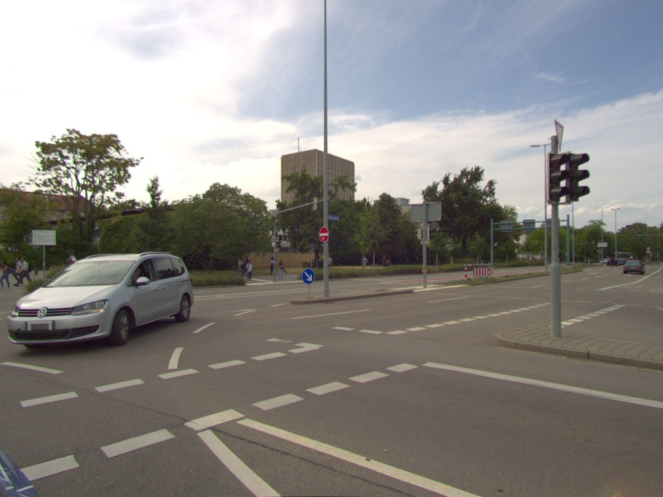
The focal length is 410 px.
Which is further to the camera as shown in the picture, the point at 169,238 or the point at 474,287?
the point at 169,238

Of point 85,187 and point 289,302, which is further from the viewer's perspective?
point 85,187

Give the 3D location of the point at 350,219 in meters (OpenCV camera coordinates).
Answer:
(2.19, -3.29, 48.07)

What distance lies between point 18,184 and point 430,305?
2309 inches

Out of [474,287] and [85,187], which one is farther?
[85,187]

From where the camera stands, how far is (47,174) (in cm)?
4714

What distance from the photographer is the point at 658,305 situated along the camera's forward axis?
13114 millimetres

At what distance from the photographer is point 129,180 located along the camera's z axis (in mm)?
57205

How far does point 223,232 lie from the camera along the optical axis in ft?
111

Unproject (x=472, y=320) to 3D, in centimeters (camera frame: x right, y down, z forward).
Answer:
(332, 166, 988)

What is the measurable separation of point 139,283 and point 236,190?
1161 inches

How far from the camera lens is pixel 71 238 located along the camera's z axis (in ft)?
162

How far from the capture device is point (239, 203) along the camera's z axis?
34.9 metres

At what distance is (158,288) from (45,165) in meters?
45.7

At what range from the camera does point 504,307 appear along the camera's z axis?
13.0m

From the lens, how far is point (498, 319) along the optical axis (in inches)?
399

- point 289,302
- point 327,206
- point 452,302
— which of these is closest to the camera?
point 452,302

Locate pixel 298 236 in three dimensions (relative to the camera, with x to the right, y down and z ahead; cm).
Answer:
(-422, -147, 5168)

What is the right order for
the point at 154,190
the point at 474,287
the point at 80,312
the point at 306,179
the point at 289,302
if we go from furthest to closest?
the point at 306,179 > the point at 154,190 > the point at 474,287 > the point at 289,302 > the point at 80,312

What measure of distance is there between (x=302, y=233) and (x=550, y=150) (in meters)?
39.1

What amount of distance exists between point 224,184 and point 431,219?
2344 centimetres

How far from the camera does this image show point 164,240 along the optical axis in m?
25.8

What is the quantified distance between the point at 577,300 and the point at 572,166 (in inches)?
375
